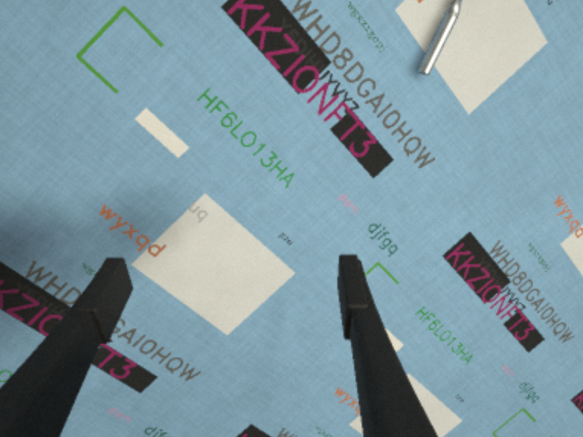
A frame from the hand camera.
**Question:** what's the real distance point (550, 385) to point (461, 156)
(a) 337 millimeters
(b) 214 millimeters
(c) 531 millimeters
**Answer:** (b) 214 millimeters

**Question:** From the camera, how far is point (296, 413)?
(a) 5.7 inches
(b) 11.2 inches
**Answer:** (b) 11.2 inches

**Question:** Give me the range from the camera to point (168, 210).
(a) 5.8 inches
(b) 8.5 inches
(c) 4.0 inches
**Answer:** (b) 8.5 inches

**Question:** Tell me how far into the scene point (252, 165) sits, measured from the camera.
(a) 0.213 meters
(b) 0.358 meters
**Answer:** (a) 0.213 meters

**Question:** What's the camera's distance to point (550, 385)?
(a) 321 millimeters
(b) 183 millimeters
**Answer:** (a) 321 millimeters

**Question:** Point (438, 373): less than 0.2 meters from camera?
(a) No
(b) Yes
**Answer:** (a) No

